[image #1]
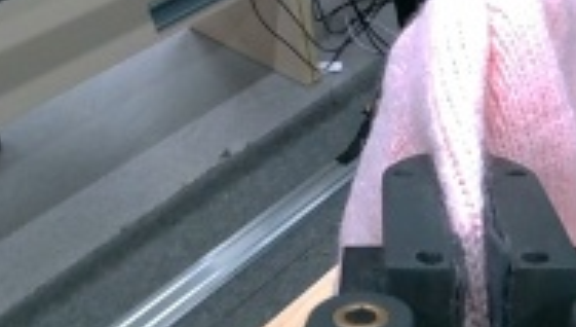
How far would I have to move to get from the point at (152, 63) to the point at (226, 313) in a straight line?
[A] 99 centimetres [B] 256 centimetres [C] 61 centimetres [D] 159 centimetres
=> A
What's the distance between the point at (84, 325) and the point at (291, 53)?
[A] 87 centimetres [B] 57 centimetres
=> A
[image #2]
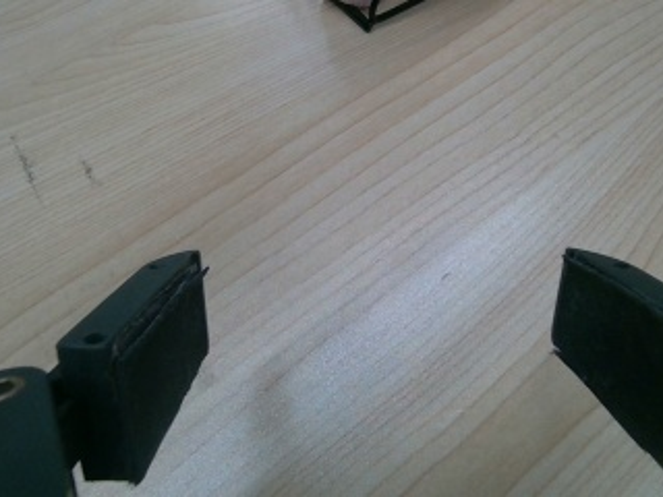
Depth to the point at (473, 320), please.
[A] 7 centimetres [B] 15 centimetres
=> B
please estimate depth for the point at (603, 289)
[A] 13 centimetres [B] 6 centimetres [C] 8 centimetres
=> C
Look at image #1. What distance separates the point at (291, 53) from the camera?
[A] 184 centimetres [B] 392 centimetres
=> A
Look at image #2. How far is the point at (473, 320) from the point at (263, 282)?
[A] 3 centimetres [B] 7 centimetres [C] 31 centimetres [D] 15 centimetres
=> B
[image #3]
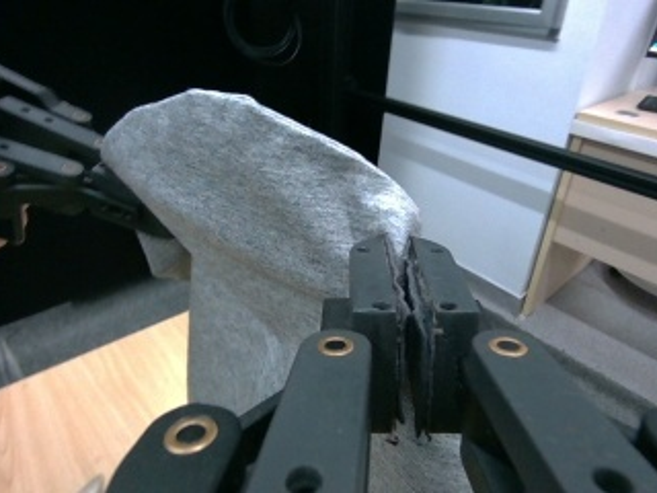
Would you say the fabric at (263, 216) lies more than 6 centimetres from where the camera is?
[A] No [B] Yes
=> B
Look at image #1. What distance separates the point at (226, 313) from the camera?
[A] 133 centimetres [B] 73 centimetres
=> A
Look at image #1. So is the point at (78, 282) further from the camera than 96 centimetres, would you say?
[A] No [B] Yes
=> B
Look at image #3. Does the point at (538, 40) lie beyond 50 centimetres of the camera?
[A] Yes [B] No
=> A
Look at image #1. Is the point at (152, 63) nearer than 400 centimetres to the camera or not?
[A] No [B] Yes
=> B
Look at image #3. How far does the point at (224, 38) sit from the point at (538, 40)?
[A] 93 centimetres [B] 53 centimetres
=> A
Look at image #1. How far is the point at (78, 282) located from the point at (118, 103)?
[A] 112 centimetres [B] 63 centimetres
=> B
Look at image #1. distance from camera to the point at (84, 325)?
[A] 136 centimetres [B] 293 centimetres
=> A
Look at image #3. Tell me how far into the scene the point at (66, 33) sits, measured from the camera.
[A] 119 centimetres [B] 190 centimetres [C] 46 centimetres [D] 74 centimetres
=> A
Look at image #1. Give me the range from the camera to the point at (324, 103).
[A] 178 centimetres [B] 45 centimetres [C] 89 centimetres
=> A
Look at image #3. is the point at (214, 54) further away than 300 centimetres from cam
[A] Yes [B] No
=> B
